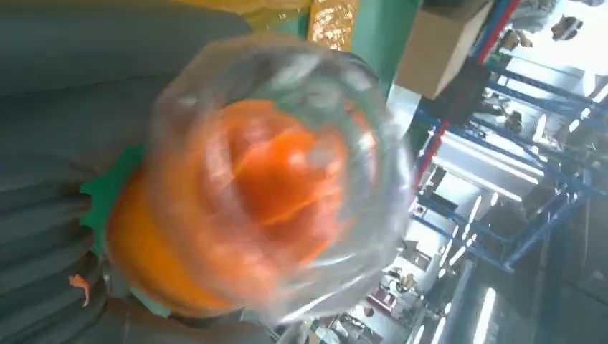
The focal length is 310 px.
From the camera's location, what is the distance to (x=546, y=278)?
101.63 inches

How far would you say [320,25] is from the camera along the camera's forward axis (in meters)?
0.420

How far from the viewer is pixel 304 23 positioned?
1.307 feet

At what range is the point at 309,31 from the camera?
411 mm

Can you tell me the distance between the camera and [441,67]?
0.785 m

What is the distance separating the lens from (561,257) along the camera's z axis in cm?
272.3

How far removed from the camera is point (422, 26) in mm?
752

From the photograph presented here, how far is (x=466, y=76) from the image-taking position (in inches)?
66.53

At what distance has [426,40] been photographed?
2.518 ft
